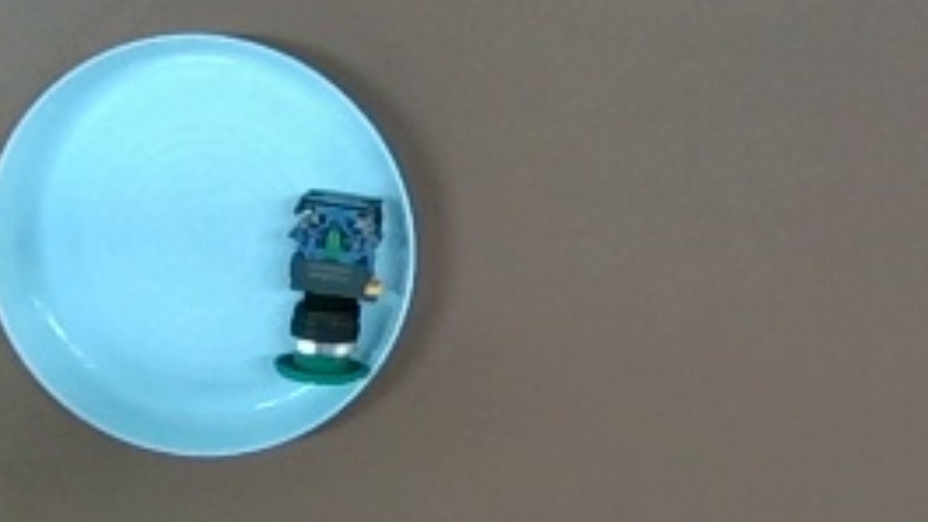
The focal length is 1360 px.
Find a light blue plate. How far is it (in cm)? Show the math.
Location: (148, 183)
Edges: (197, 36), (197, 453)
Size in the image = 453 - 36 = 417 px
Physical size ≈ 18.3 cm
Distance from the camera = focal length * physical size / size in the image = 1360 * 18.3 / 417 = 59.7 cm
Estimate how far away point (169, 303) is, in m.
0.600
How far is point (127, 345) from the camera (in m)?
0.601
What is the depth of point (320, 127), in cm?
59.0
